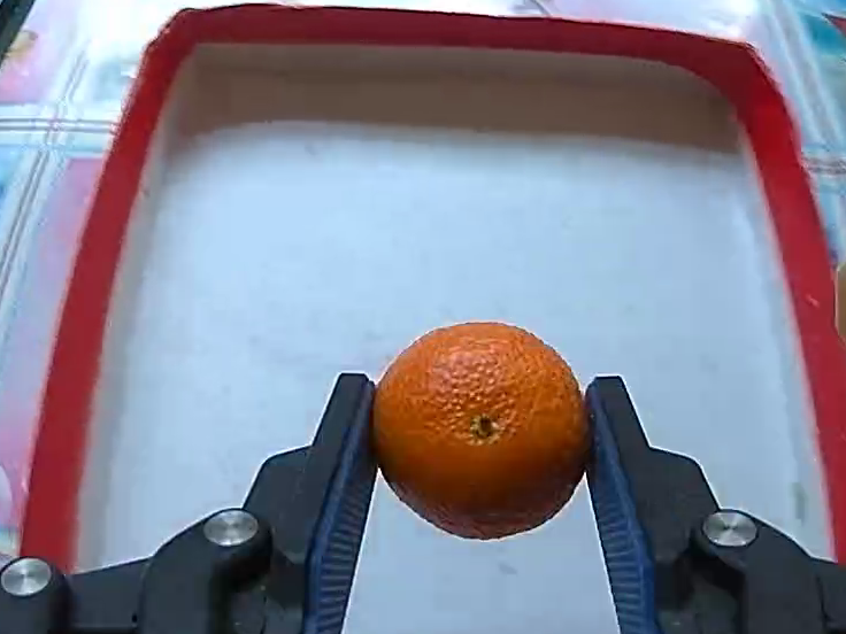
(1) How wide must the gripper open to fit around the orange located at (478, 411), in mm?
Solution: 32
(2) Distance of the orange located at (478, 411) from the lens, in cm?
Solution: 9.9
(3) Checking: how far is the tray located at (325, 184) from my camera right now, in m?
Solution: 0.213
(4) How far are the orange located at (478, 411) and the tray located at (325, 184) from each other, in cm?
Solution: 12.9
